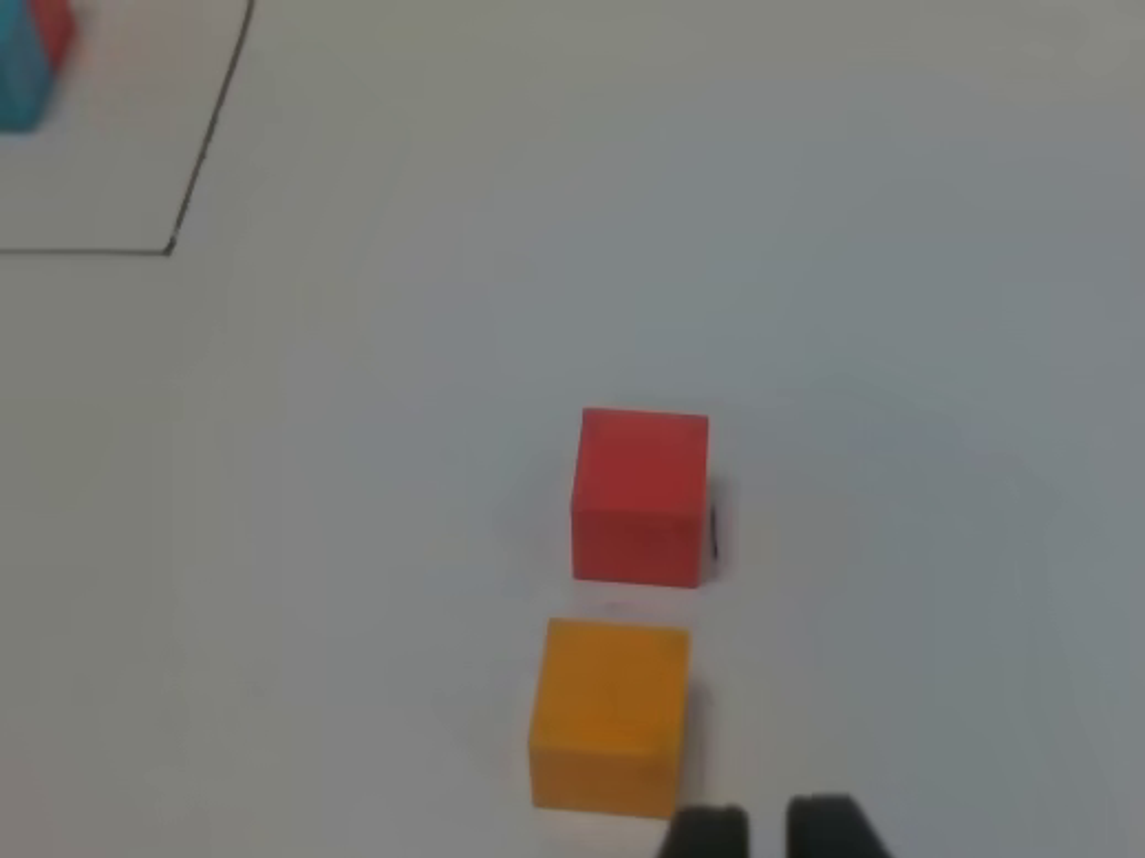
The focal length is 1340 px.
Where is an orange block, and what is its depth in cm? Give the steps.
Pixel: (605, 713)
Edge pixels: (599, 811), (617, 625)
Span in pixels = √((617 − 599)² + (811 − 625)²) = 187 px
Real span ≈ 5.3 cm
Distance = focal length × real span / span in pixels = 1340 × 5.3 / 187 = 38.0 cm
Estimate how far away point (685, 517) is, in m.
0.40
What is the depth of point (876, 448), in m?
0.48
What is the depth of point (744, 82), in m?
0.62
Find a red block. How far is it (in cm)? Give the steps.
Pixel: (643, 497)
Edge pixels: (635, 583), (645, 411)
Span in pixels = √((645 − 635)² + (583 − 411)²) = 172 px
Real span ≈ 5.5 cm
Distance = focal length × real span / span in pixels = 1340 × 5.5 / 172 = 42.8 cm
